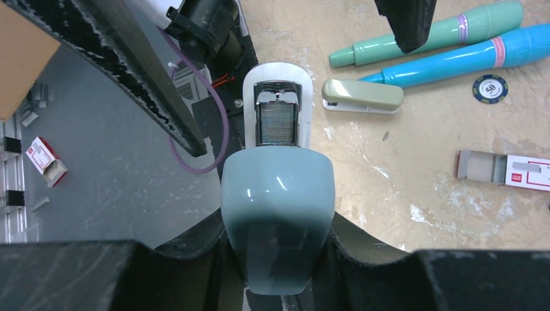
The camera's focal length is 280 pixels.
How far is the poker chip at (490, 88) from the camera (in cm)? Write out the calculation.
Actual size ≈ 3.9 cm
Opposite edges: (490, 74), (490, 103)
Size in the image = 103 - 74 = 29 px
Distance = focal length · actual size / size in the image = 280 · 3.9 / 29 = 37.7 cm
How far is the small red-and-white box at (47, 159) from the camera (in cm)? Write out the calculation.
Actual size ≈ 4.7 cm
Opposite edges: (36, 168), (56, 153)
Size in the image = √((56 - 36)² + (168 - 153)²) = 25 px
Distance = focal length · actual size / size in the image = 280 · 4.7 / 25 = 52.6 cm
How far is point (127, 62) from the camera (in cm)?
7.2
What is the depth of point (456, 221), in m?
0.350
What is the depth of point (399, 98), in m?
0.357
